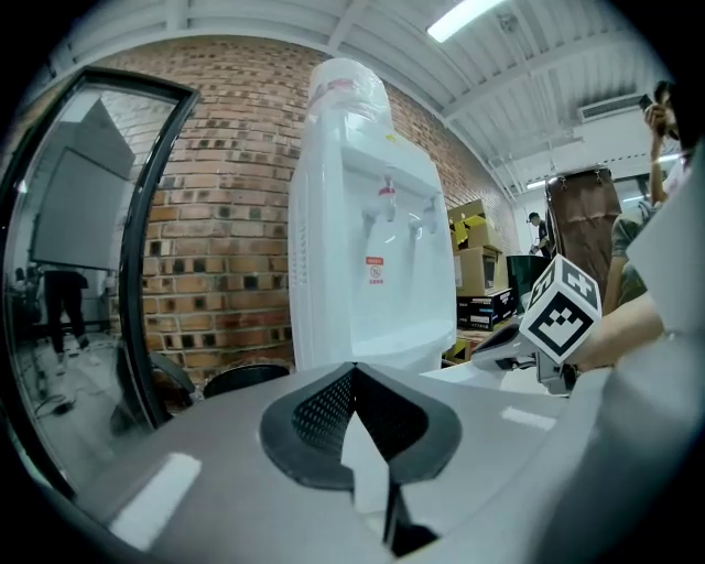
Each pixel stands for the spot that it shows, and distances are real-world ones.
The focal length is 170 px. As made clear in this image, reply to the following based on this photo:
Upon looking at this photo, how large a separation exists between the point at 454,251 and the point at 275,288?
824 millimetres

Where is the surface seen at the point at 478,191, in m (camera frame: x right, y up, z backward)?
(1.613, 1.156, -1.680)

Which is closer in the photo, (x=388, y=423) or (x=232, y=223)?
(x=388, y=423)

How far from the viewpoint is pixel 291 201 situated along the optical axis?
392 mm

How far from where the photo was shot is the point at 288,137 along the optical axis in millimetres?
563

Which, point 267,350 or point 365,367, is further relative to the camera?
point 267,350

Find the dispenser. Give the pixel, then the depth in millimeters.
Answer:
(364, 255), 246 millimeters

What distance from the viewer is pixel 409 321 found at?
0.937 feet

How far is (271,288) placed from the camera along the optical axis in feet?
1.727

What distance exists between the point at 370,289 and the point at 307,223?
0.463ft

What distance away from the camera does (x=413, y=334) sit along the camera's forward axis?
10.19 inches

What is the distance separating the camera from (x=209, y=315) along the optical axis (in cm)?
42.3

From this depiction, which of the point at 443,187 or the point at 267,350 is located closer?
the point at 267,350

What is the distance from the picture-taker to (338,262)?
0.193 meters

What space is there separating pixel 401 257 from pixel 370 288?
0.290 feet

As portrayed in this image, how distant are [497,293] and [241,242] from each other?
43.26 inches

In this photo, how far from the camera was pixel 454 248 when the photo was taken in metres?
0.756

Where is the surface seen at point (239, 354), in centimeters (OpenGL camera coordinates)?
(-37.3, -24.2, -45.9)
